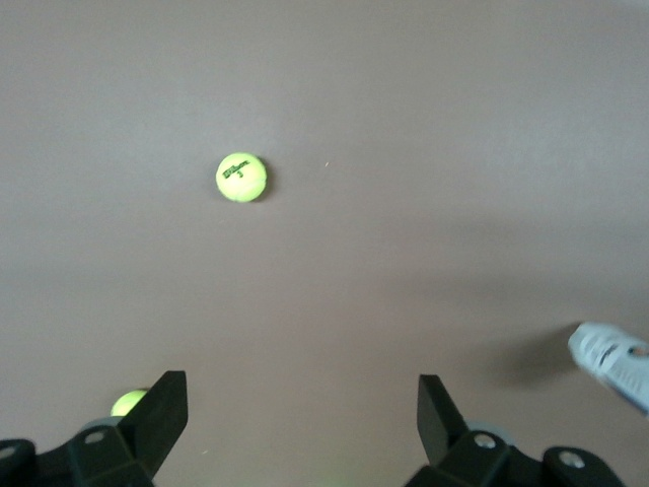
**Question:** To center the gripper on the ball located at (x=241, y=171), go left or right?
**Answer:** Pretty sure it's left.

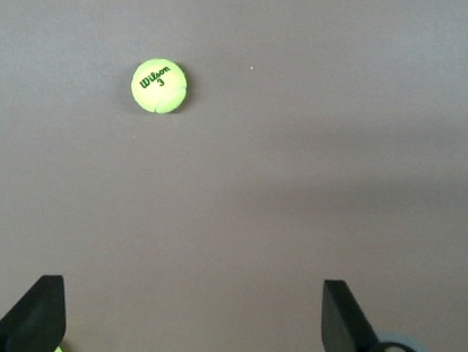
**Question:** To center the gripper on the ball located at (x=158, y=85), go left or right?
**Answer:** Pretty sure it's left.

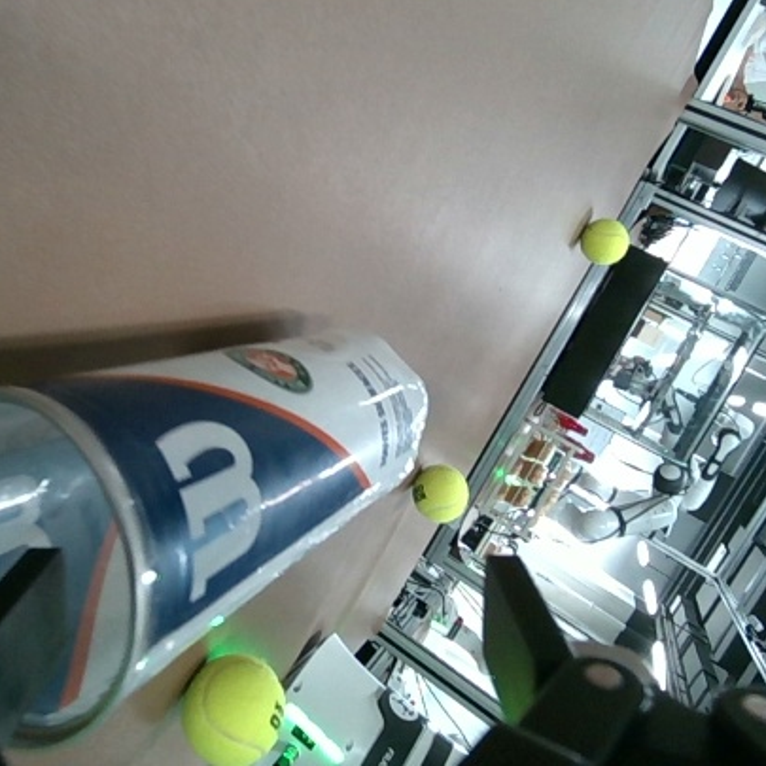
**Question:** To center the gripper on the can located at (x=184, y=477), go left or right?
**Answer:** Pretty sure it's left.

